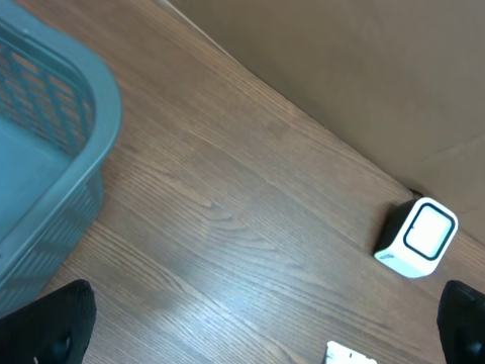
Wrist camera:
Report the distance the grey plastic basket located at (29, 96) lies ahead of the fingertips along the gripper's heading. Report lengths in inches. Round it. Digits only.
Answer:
11
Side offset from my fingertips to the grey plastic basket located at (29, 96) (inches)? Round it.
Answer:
left 10
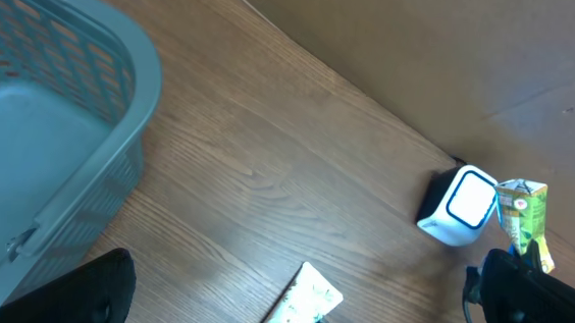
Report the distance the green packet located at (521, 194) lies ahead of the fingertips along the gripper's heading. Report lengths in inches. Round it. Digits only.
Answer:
11
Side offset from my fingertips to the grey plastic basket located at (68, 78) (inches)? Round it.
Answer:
left 11
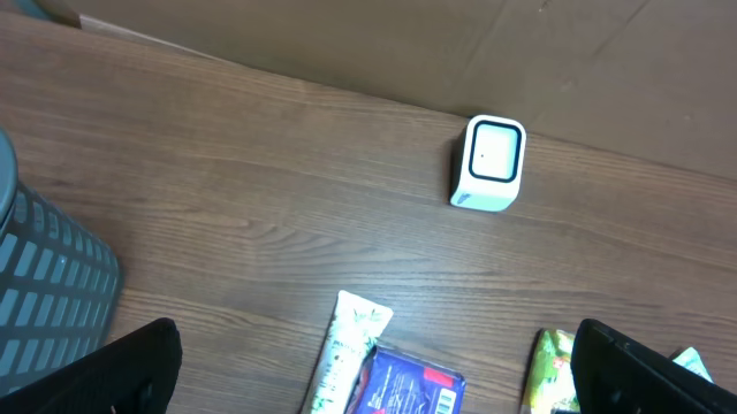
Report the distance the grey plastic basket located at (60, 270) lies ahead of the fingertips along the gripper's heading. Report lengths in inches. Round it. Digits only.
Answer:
8
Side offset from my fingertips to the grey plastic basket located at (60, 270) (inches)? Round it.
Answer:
left 11
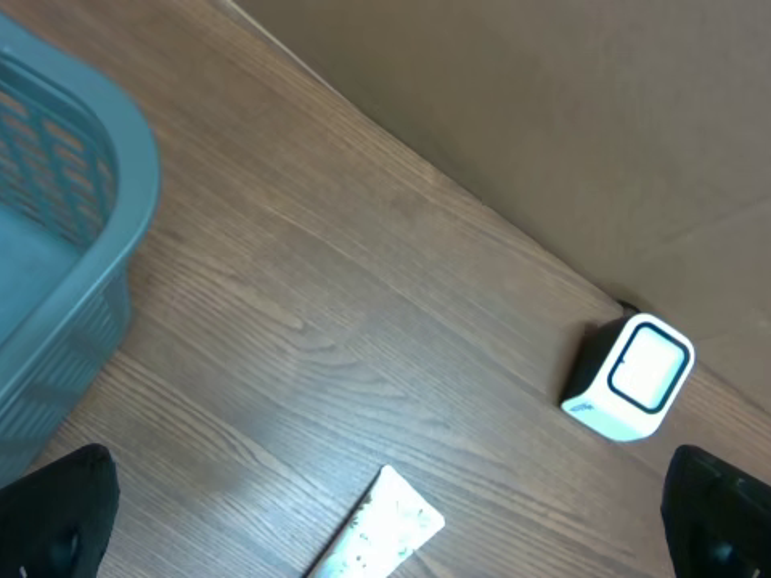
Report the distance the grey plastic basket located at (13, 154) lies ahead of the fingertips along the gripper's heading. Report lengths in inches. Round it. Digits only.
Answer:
11
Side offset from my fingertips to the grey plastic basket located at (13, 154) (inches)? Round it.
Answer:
left 10
